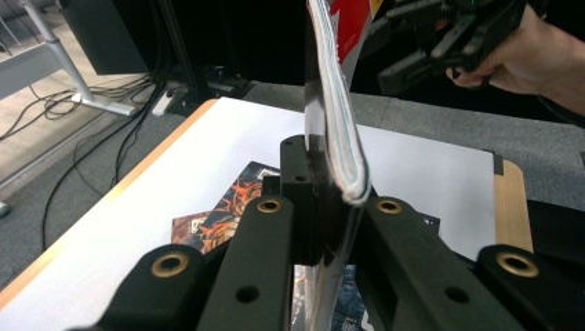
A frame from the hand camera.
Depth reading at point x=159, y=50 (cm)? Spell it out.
one hundred seventy-three centimetres
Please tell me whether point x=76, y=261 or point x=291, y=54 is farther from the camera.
point x=291, y=54
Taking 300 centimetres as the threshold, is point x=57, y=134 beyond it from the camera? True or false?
false
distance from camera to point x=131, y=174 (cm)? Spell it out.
fifty centimetres
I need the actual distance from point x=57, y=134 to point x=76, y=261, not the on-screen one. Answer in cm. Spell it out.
one hundred seventy-one centimetres
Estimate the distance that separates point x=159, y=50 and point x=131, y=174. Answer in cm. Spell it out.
one hundred fifty centimetres
